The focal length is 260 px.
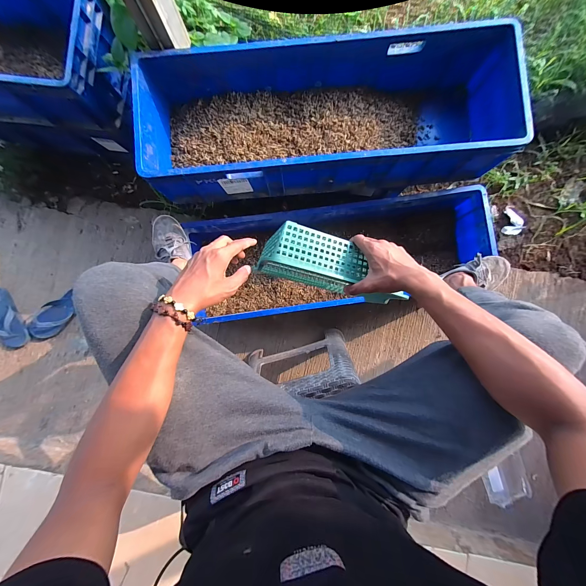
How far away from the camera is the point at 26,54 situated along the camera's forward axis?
849 millimetres

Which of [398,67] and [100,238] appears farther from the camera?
[100,238]

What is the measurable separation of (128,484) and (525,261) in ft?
4.471

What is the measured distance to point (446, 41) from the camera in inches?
27.78

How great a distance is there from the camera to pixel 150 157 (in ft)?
2.290

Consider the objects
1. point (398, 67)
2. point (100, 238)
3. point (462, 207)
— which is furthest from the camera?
point (100, 238)

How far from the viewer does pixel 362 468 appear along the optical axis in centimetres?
37.6

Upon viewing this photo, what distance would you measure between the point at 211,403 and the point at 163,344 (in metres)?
0.121

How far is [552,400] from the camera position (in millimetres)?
275

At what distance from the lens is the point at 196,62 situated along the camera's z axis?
712 mm

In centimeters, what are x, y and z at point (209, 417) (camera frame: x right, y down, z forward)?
(-12.4, 18.4, 37.7)

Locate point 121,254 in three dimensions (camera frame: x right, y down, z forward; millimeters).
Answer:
(-692, -156, 1030)

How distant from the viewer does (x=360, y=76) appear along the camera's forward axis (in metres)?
0.758

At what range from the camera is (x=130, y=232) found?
41.15 inches

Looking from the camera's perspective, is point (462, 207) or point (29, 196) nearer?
point (462, 207)

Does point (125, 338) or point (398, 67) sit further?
point (398, 67)

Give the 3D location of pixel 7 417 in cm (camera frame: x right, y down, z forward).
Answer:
(-111.8, 48.7, 100.3)

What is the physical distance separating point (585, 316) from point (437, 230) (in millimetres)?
661

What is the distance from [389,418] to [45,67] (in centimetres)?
143.7

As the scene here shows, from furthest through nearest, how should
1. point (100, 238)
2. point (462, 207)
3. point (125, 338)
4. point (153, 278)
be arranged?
point (100, 238)
point (462, 207)
point (153, 278)
point (125, 338)

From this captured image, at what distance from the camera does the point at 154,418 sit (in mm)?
309

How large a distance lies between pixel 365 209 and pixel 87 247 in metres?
1.104

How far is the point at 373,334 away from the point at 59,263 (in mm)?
1289
